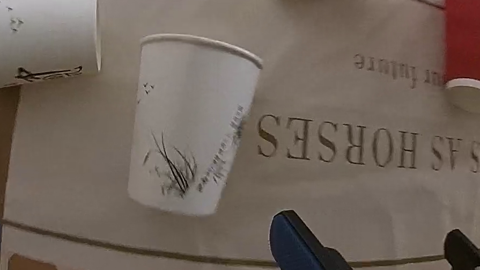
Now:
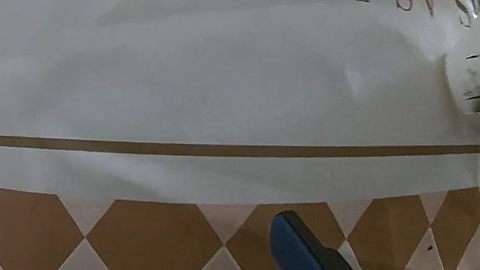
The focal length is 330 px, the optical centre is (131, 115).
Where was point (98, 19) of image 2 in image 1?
[262, 182]
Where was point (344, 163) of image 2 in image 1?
[382, 269]
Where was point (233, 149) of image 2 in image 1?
hidden
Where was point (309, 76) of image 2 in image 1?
[373, 221]
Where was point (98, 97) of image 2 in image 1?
[258, 234]
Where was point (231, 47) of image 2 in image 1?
[336, 205]
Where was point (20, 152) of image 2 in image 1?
[200, 265]
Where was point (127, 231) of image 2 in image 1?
out of view
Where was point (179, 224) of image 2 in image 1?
out of view
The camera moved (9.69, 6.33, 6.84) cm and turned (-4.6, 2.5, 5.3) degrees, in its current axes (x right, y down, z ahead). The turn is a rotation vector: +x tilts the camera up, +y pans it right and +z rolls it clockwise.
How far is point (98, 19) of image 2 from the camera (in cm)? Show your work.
Match in image 1: (262, 182)
Lens distortion: too large to triangulate
Depth ≈ 14.5 cm
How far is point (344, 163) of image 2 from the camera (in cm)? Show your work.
Match in image 1: (382, 269)
Lens distortion: too large to triangulate
Depth ≈ 12.6 cm
